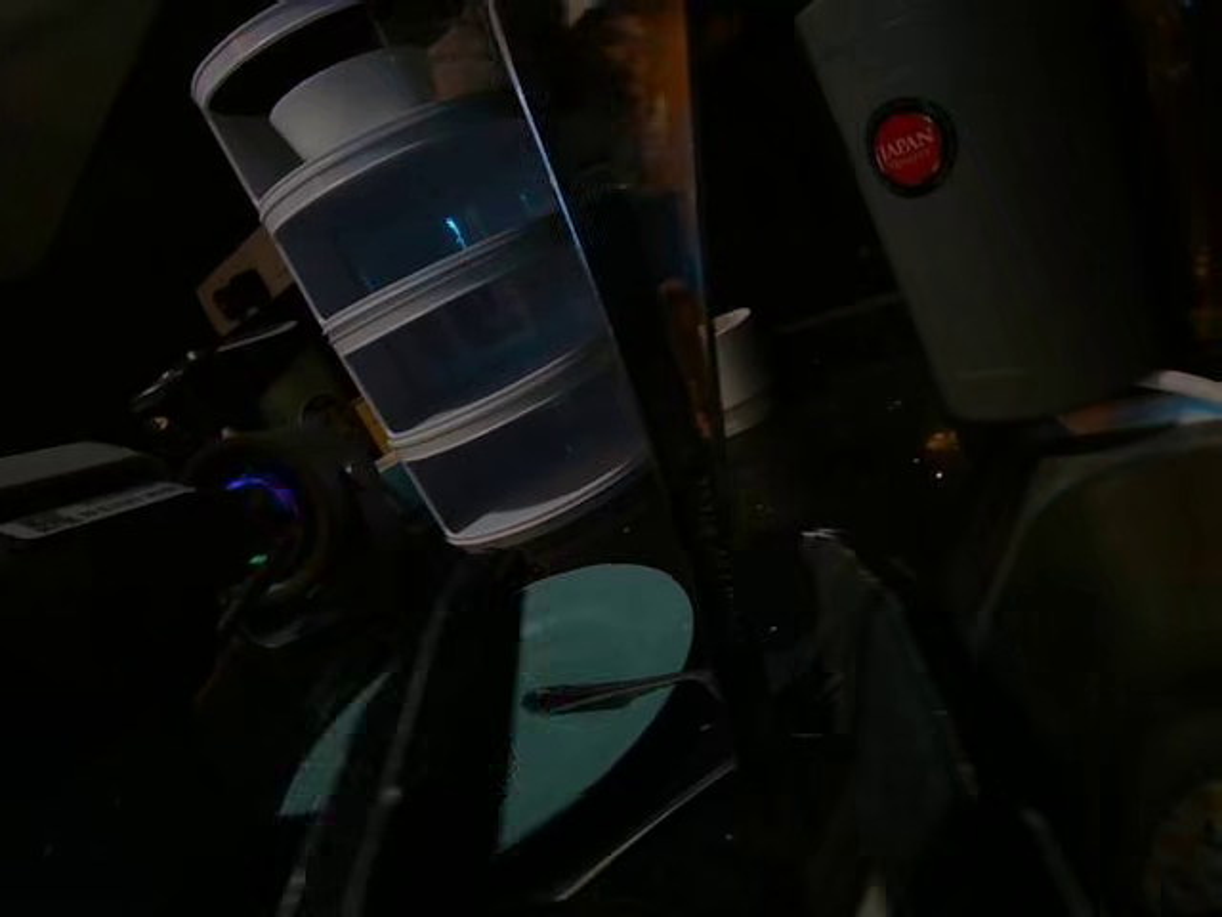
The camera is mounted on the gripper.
length of the white bowl near 371,86: 122 millimeters.
the white bowl near 371,86 aperture needed: 50 millimeters.
the white bowl near 371,86 observed depth: 537 millimeters.
